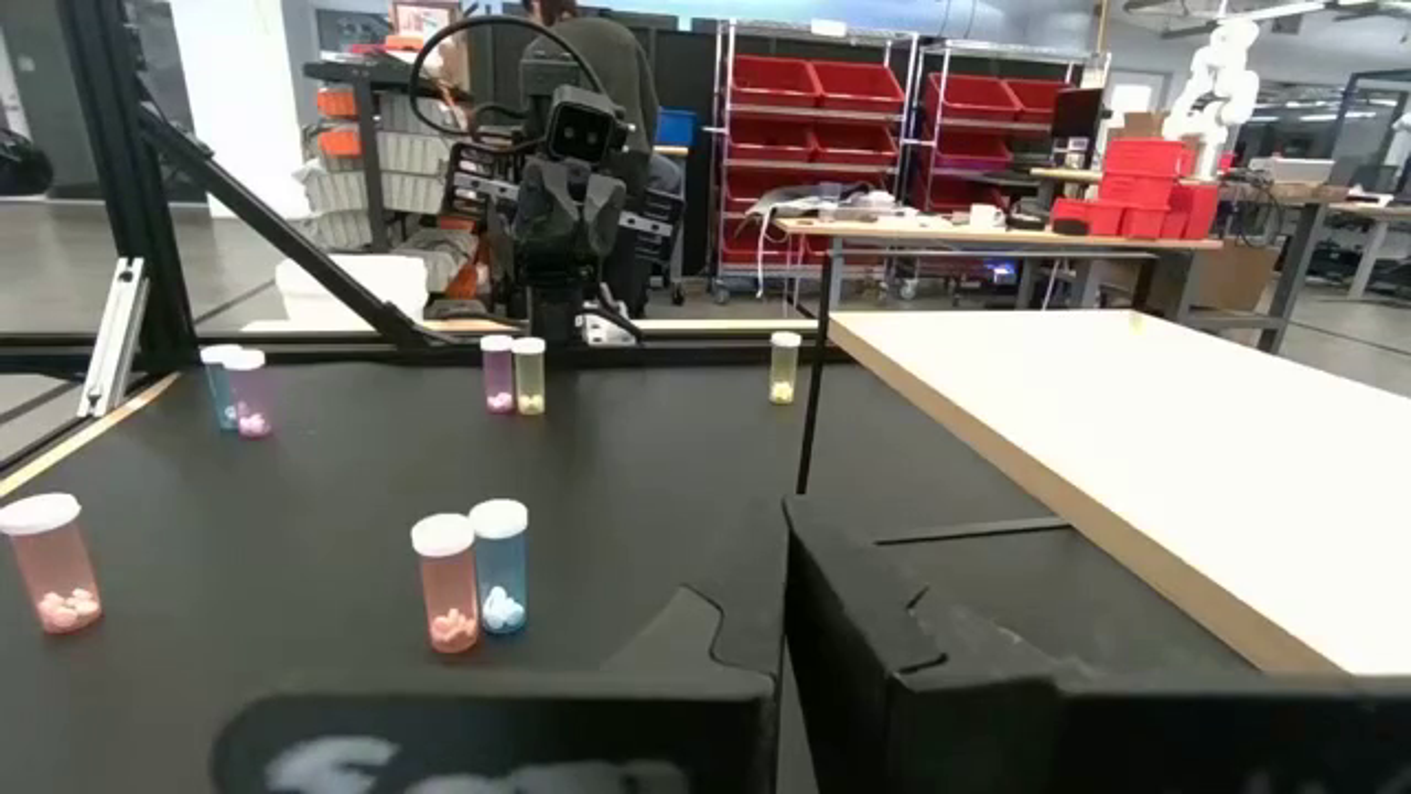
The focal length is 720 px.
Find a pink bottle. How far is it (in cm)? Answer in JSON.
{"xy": [40, 517], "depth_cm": 31.9}
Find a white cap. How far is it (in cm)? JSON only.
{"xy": [497, 517], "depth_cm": 33.4}
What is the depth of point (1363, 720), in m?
0.03
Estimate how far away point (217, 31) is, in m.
4.17
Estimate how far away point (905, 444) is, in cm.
59.8
